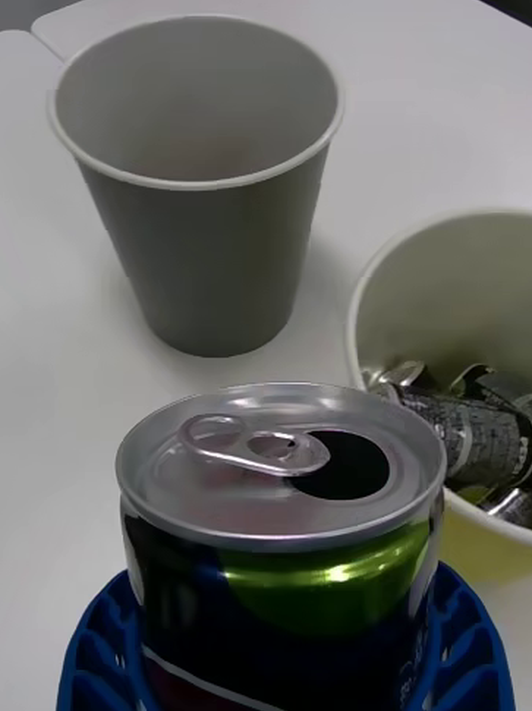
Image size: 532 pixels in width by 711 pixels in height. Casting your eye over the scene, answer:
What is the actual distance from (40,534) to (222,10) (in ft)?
2.722

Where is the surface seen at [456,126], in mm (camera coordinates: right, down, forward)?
(256, -307, 773)

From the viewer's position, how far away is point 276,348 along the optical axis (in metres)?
0.569

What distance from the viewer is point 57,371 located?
1.782 feet

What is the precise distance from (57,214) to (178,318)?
0.819 feet

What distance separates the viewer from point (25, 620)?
41.9 centimetres

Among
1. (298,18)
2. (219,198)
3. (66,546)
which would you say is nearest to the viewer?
(219,198)

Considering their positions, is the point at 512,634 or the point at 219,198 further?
the point at 512,634

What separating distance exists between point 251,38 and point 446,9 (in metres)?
0.636

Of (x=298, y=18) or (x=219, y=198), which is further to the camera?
(x=298, y=18)

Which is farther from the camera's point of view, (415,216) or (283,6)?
(283,6)

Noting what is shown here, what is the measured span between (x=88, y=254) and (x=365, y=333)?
14.65 inches

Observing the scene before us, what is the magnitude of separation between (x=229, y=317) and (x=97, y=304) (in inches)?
6.48

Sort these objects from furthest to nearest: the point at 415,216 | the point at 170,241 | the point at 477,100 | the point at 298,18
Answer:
the point at 298,18
the point at 477,100
the point at 415,216
the point at 170,241

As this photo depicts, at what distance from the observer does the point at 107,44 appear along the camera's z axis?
453 millimetres

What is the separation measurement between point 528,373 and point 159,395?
12.40 inches

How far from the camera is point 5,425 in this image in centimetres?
50.9

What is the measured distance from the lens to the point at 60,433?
507 millimetres

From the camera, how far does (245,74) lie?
499 mm

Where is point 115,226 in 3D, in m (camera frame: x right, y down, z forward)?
(-0.110, -0.094, 0.427)

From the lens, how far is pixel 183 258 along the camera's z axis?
1.392ft

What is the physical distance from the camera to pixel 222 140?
552 mm

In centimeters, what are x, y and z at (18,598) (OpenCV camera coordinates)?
(-18.6, 18.3, 42.7)
